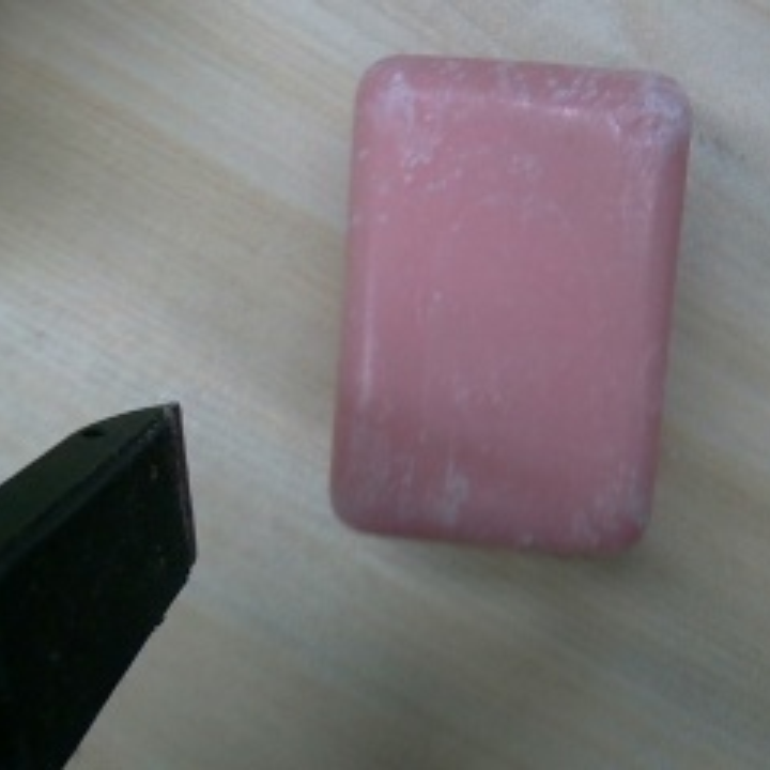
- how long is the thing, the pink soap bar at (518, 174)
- 7.5 cm.
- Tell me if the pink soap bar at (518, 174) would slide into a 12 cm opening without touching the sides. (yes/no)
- Yes.
